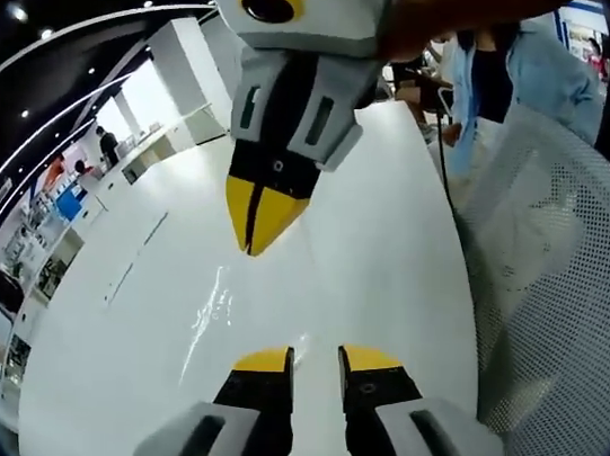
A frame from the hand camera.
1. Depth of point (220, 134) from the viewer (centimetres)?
I'd estimate 378.9 cm.
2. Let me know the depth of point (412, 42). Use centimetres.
Around 10.5 cm.
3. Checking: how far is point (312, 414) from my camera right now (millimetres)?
Estimated at 156 mm.
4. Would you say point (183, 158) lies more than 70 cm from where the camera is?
yes
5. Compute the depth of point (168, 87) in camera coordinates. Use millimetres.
Its depth is about 3508 mm.
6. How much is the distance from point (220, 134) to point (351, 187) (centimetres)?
It comes to 407.7 cm.
